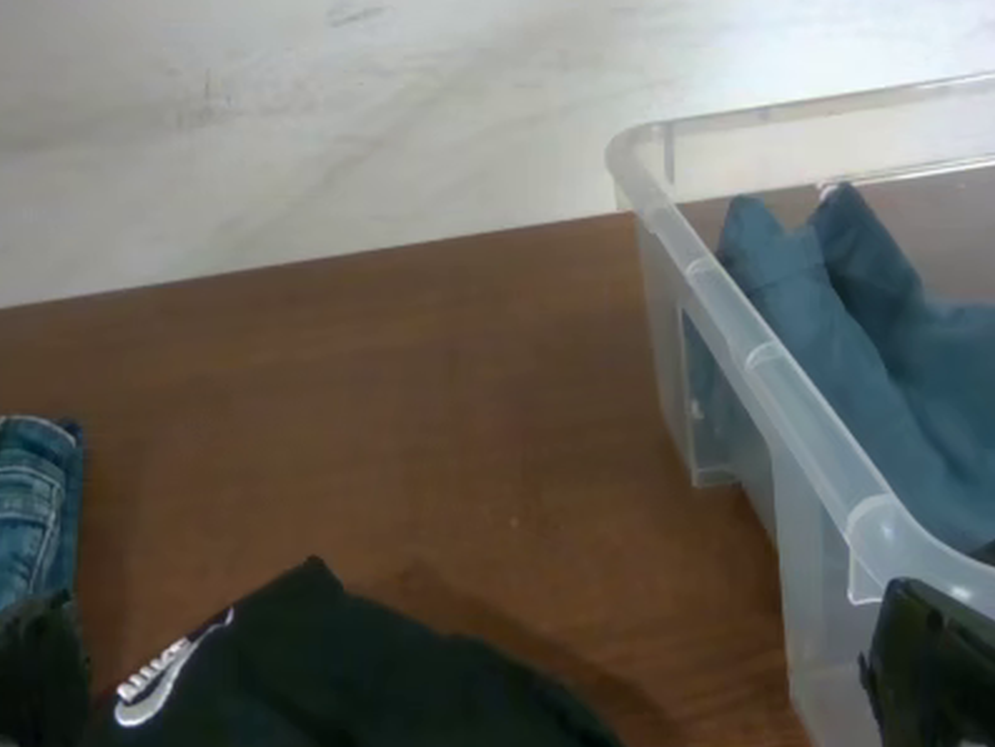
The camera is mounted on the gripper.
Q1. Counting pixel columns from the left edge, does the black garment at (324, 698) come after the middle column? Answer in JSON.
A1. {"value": "no"}

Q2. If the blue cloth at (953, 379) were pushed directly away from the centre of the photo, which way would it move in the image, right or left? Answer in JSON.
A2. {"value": "right"}

